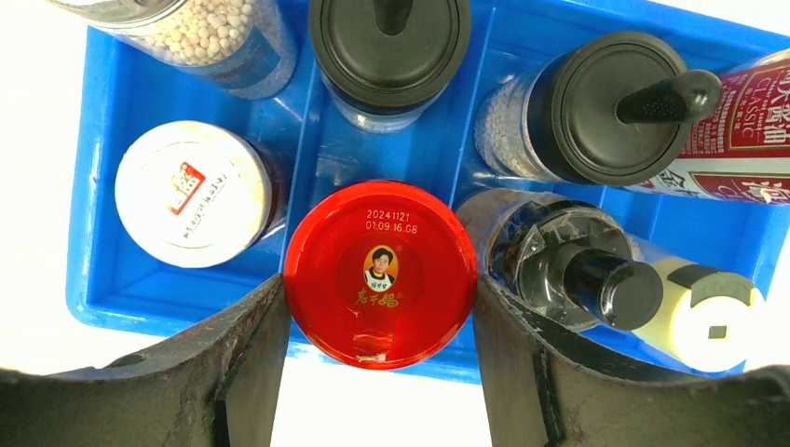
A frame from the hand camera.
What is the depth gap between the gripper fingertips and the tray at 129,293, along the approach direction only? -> 2.5 cm along the approach axis.
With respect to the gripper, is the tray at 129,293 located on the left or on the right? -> Going by the photo, left.
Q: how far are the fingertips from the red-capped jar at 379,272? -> The fingertips are 1.7 cm from the red-capped jar at 379,272.
